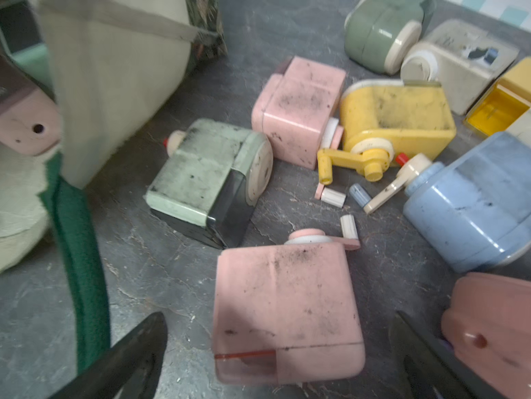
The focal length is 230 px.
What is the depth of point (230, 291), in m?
0.12
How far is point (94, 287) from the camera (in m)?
0.13
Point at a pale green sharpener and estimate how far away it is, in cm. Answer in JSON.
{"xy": [208, 186], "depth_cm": 14.9}
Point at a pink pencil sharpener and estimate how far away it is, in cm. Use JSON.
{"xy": [288, 333], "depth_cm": 11.3}
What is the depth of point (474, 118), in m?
0.24
